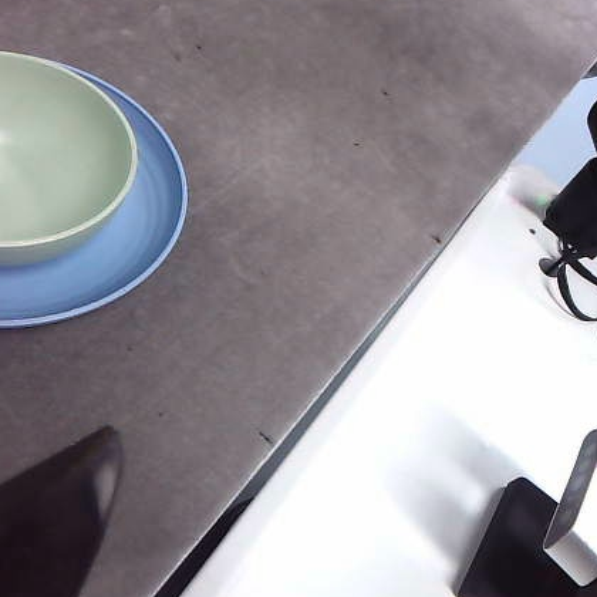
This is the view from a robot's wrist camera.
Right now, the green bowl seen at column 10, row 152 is 37.6 centimeters from the gripper tips.
